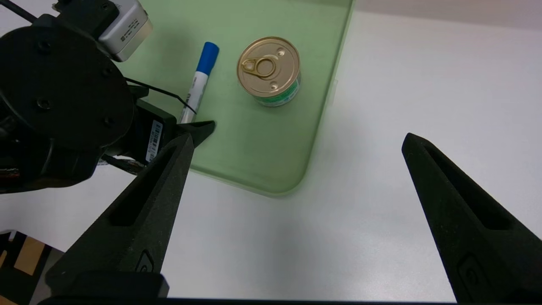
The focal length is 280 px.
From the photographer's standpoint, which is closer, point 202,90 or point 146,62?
point 202,90

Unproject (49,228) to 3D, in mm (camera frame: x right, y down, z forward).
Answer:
(-286, 95, 347)

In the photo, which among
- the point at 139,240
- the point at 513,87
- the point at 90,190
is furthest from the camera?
the point at 90,190

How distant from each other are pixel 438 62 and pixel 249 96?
0.668ft

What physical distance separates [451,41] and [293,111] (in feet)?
0.585

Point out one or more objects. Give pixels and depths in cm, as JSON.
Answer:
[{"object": "tray", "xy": [271, 192], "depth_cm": 29.5}]

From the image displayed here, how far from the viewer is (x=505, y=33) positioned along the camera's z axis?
273mm

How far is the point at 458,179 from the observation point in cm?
8.6

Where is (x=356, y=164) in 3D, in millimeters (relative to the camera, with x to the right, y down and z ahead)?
(86, 10, 282)

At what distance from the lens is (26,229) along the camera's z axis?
13.93 inches

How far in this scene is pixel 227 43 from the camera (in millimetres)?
337

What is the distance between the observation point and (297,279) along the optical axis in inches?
10.82

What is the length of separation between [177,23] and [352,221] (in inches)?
12.78

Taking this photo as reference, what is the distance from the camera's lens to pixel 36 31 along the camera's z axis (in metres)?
0.139

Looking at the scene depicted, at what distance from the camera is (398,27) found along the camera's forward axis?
0.297m

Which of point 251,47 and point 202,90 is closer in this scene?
point 251,47

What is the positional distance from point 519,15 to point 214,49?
0.321 m

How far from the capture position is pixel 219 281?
0.291 m
